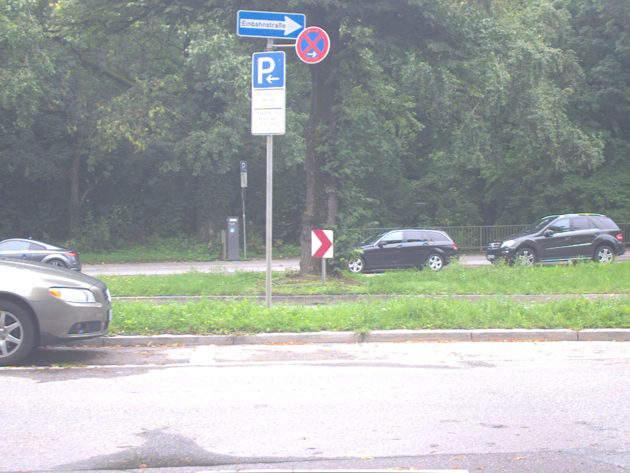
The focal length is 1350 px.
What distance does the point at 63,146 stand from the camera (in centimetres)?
6071

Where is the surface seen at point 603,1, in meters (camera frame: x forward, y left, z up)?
(53.83, -11.53, 9.32)

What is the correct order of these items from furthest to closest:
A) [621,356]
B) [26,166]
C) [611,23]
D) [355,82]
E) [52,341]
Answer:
1. [611,23]
2. [26,166]
3. [355,82]
4. [621,356]
5. [52,341]

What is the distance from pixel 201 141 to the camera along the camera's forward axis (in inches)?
1939

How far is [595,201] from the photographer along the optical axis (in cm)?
5659

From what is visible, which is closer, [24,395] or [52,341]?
[24,395]

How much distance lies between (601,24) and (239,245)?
1058 inches

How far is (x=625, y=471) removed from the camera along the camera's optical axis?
7997 mm

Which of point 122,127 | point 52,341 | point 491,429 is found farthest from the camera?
point 122,127

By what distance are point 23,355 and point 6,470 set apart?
4798mm

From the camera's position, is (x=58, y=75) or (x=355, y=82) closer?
(x=355, y=82)

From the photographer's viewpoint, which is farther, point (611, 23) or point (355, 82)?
point (611, 23)

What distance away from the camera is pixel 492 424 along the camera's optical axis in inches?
385

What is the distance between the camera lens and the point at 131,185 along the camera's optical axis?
55485 mm

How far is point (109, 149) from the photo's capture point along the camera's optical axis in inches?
1906

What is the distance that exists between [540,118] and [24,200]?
20546 mm

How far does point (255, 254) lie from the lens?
50.7m

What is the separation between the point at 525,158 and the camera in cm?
6205

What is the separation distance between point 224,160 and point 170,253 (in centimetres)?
430

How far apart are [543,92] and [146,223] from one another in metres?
16.2

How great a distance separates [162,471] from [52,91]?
124 ft

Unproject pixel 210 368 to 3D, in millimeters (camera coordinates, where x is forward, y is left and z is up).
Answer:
(13300, 1026, -1288)

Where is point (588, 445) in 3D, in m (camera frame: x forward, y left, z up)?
(8.94, -1.81, -1.37)
